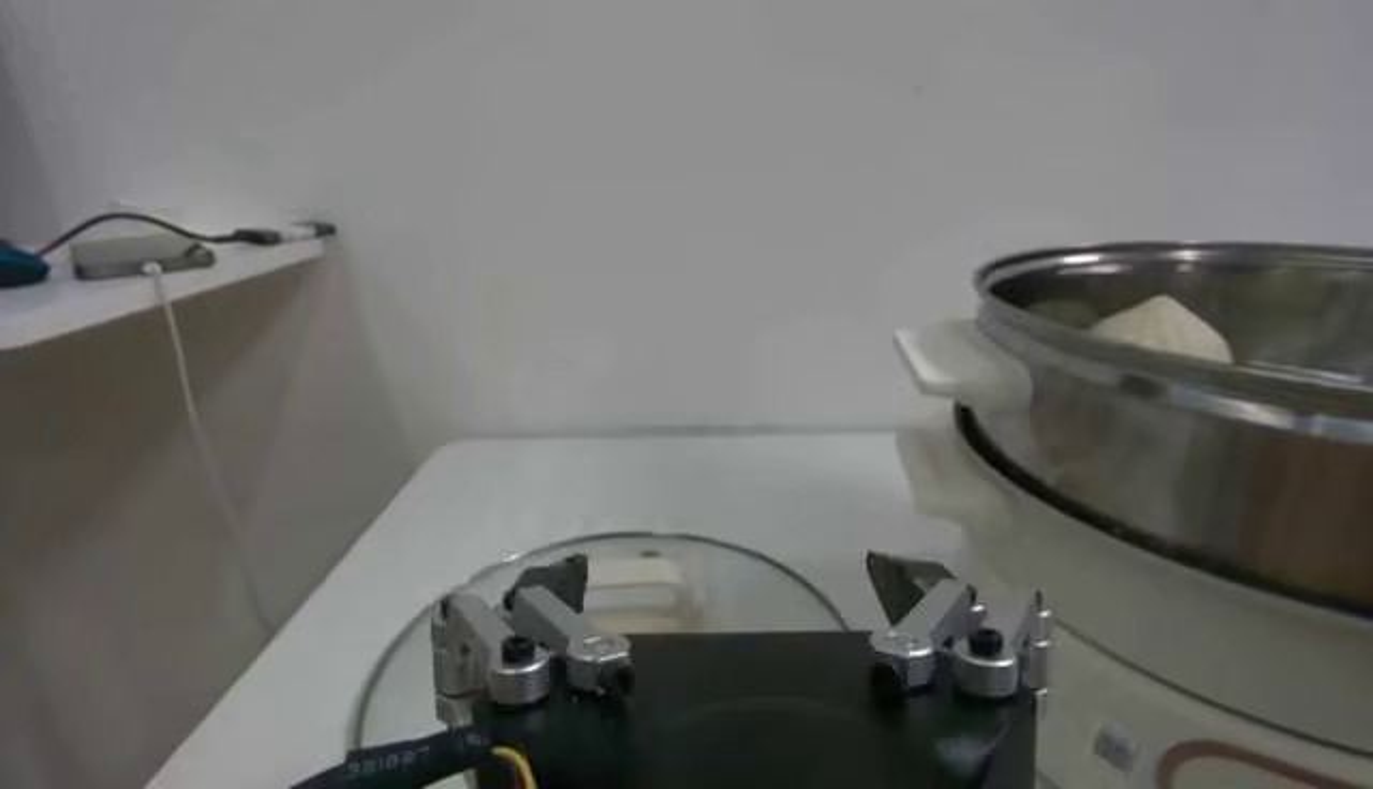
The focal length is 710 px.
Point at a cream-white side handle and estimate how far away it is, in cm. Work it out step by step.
Position in the image: (960, 365)
Edge pixels: (906, 365), (1024, 365)
Size in pixels = 1024 - 906 = 118 px
True size: about 4.9 cm
Distance from the camera = focal length * true size / size in pixels = 710 * 4.9 / 118 = 29.5 cm
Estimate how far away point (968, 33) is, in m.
0.582
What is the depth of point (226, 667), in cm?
85.5
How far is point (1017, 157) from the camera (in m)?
0.616
